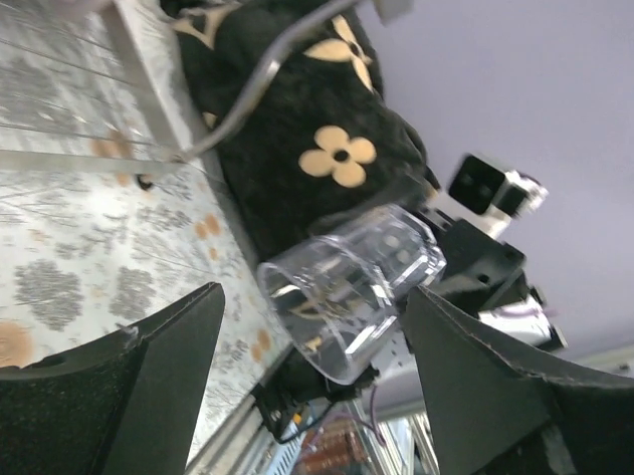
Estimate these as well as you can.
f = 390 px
Input: Depth reading at point (311, 47)?
Output: 627 millimetres
Input: Distance from camera: which is greater, point (245, 107) or point (65, 347)?
Output: Point (245, 107)
Input: How long would a straight line from point (511, 304) to point (311, 47) be?
Output: 494 millimetres
